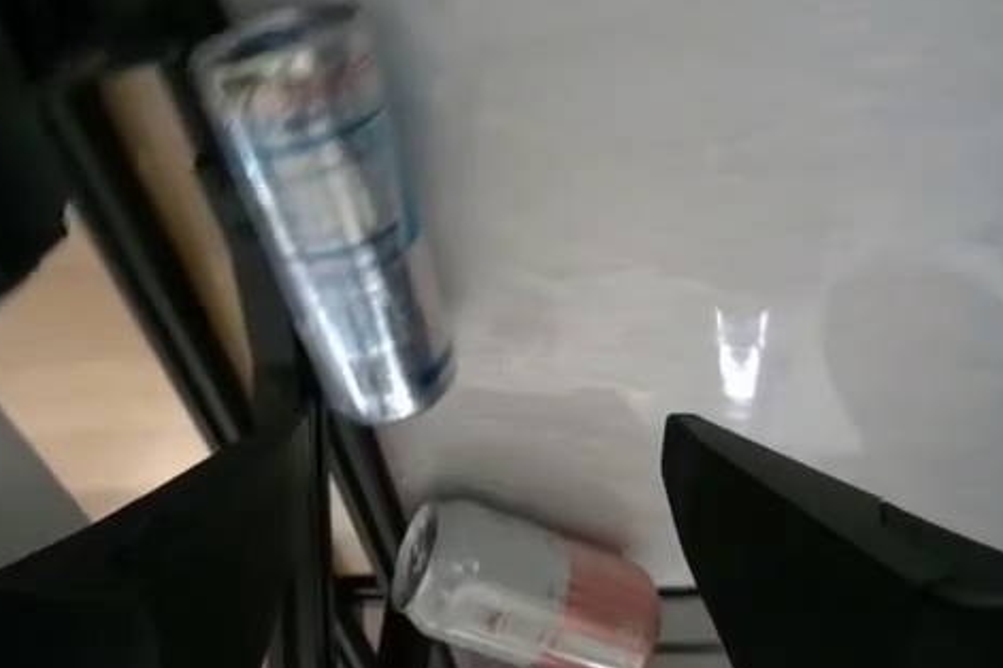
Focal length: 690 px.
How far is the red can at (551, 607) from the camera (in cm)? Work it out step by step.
Real size ≈ 12.6 cm
Edge pixels: (399, 548), (653, 648)
Size in the image = √((653 − 399)² + (648 − 548)²) = 273 px
Distance = focal length × real size ÷ size in the image = 690 × 12.6 ÷ 273 = 31.8 cm
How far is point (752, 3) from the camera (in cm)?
20.0
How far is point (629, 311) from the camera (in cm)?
27.4
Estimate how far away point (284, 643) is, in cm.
23.0
